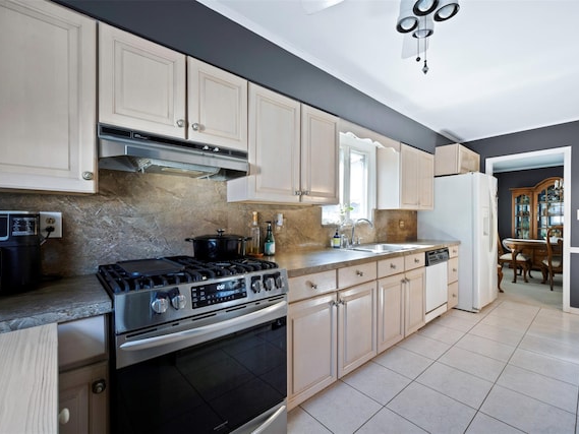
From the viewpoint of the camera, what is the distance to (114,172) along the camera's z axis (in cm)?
155

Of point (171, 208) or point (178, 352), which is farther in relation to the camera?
point (171, 208)

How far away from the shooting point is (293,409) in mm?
1699

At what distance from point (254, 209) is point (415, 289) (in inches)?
69.2

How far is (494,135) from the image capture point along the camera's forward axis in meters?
4.17

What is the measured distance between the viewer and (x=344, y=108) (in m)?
2.44

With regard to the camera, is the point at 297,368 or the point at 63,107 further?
the point at 297,368

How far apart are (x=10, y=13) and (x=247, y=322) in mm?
1609

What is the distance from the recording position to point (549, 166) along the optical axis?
20.5 ft

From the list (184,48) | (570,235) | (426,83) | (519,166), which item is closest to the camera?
(184,48)

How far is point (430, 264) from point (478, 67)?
1892 mm

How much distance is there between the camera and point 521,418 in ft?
5.21

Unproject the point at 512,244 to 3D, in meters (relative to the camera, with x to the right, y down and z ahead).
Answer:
(4.30, 0.53, 5.11)

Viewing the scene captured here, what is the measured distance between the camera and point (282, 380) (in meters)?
1.50

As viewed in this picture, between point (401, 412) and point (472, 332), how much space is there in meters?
1.63

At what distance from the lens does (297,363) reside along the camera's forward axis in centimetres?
163

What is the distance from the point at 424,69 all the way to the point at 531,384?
2.36 metres

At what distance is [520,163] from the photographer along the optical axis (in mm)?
6138

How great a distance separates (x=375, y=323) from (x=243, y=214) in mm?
1369

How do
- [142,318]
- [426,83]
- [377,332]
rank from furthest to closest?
[426,83] > [377,332] > [142,318]

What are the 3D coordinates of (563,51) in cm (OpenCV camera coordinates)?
(218, -132, 210)

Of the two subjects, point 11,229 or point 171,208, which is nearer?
point 11,229

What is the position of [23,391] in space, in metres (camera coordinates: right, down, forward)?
(-0.53, 0.35, 0.55)
